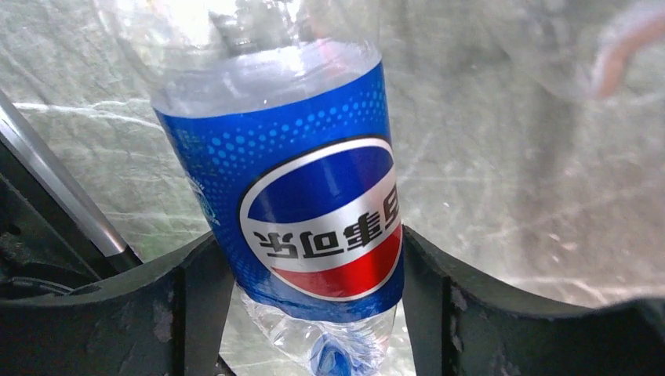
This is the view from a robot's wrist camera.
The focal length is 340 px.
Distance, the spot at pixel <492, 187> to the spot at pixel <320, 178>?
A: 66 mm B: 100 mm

B: 100 mm

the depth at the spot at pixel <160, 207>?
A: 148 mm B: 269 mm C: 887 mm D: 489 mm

A: 148 mm

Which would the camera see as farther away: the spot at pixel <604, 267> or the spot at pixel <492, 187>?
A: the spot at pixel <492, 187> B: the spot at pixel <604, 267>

B: the spot at pixel <604, 267>

